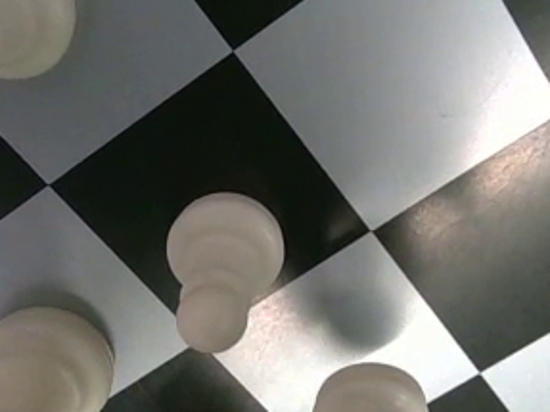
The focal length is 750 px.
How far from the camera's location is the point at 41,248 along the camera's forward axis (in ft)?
0.358

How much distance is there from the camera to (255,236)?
0.100 metres

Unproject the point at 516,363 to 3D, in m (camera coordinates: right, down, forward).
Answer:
(0.038, 0.025, 0.115)

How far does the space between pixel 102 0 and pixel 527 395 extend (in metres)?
0.086

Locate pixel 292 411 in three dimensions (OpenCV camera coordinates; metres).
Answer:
(0.003, 0.033, 0.120)

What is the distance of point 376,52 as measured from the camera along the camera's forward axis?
96mm

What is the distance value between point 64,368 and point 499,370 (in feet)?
0.214

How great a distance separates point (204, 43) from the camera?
0.096 metres

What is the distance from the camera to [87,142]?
0.102m

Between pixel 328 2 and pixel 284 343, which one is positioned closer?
pixel 328 2

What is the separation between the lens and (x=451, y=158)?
0.101m

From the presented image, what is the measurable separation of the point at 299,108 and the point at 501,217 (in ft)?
0.107

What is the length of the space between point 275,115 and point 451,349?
46 mm

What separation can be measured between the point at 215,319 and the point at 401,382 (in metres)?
0.029

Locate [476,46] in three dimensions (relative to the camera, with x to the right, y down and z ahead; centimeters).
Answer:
(2.6, -2.0, 9.5)

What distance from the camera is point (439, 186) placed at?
10.3cm

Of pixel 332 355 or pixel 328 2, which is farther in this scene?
pixel 332 355

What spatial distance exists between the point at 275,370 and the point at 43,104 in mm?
51

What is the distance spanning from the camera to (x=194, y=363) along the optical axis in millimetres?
116

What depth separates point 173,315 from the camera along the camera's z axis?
0.113 m
